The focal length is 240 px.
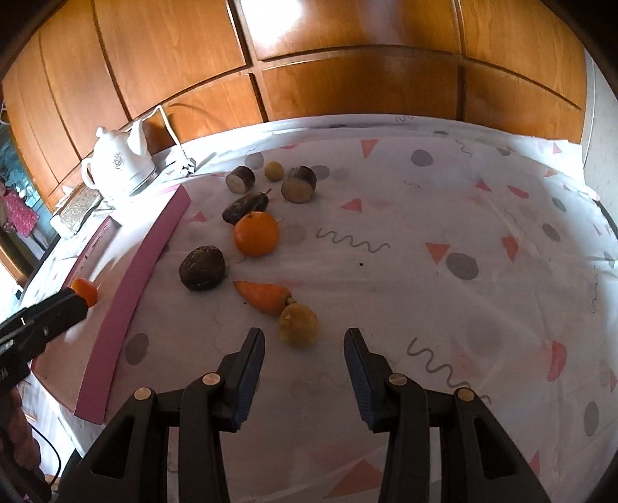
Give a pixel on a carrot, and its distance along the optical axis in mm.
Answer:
[265, 296], 160 mm

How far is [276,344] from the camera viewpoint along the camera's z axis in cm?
15.0

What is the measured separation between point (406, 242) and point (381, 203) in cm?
5.9

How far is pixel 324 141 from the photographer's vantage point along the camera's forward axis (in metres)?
0.288

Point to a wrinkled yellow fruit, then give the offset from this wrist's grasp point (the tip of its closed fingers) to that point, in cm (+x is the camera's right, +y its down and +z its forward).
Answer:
(298,323), offset (-0.4, -0.5, 0.7)

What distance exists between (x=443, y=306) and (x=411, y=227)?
0.083m

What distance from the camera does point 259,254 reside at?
0.659 feet

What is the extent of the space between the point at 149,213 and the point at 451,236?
0.400 metres

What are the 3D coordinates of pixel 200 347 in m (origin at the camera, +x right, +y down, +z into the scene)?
(-0.076, 0.057, 0.155)

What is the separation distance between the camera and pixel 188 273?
18.1cm

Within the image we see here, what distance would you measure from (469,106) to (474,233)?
1.079 ft

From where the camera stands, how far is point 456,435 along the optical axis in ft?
0.158

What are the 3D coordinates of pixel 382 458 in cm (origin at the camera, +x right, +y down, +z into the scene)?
(4.1, 9.9, 9.0)

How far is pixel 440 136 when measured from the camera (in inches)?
11.86

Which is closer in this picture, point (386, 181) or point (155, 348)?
point (155, 348)

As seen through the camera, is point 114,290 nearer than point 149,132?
Yes

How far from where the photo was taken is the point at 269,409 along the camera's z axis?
12.0 centimetres

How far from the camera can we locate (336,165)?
28.4 cm

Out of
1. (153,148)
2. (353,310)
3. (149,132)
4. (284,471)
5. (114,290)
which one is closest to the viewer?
(284,471)

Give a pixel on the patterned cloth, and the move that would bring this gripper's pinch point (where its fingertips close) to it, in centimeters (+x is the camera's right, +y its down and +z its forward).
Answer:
(464,252), offset (13.5, -5.1, 3.9)
